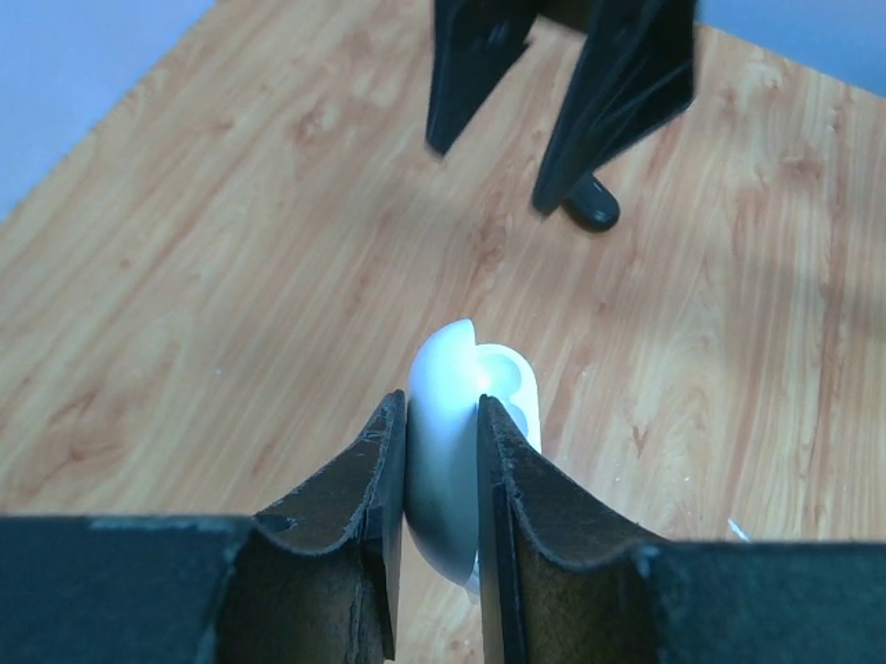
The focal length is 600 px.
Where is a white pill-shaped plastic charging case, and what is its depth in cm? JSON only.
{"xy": [461, 370], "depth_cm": 14.4}
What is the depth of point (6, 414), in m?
0.386
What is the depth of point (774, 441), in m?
0.463
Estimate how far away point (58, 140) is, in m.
0.461
